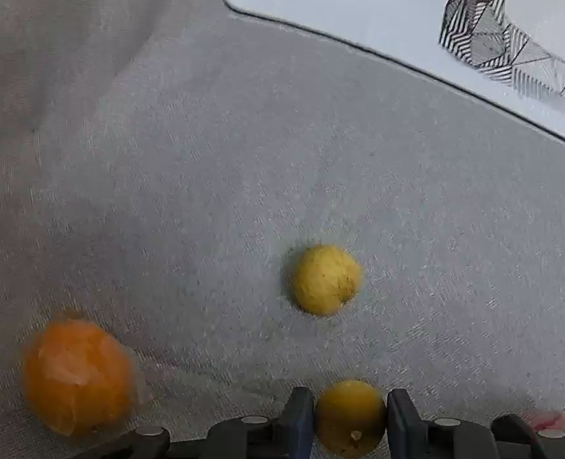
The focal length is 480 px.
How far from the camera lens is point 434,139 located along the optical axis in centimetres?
25.4

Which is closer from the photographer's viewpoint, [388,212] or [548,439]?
[548,439]

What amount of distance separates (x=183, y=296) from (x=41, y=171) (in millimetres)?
87

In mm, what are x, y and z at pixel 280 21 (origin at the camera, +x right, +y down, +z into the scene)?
(-5, -129, 280)

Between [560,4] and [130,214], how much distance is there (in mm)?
335

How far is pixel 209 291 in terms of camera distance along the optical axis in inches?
7.59

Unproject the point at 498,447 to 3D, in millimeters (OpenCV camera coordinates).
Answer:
(45, 46, 87)

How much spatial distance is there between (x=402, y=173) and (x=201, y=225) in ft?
0.340

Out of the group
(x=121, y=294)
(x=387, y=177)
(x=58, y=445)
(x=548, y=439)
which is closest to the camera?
(x=548, y=439)

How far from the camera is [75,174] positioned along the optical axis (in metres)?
0.204

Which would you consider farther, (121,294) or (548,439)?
(121,294)

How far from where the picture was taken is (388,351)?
0.192m

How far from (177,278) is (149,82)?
10.6 cm

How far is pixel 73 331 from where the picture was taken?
0.485 feet

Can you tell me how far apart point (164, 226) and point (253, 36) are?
5.21 inches

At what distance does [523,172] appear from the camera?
25.5 cm

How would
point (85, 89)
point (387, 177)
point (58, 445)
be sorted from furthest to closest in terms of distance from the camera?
point (387, 177), point (85, 89), point (58, 445)

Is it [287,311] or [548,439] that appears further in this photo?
[287,311]

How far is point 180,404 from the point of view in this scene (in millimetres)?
170

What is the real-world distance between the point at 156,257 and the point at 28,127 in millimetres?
81

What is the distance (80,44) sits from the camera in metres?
0.193

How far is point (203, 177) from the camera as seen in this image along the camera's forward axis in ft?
0.712

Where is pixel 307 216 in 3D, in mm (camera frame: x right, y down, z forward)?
(11, -6, 216)
